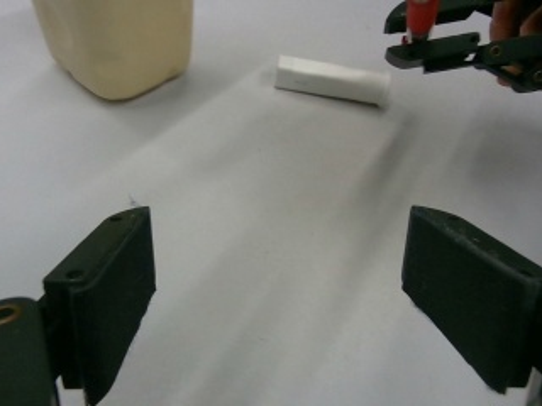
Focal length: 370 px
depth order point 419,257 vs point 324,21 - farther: Point 324,21
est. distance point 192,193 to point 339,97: 0.15 meters
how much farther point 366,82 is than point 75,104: 0.04 meters
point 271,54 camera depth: 0.33 meters
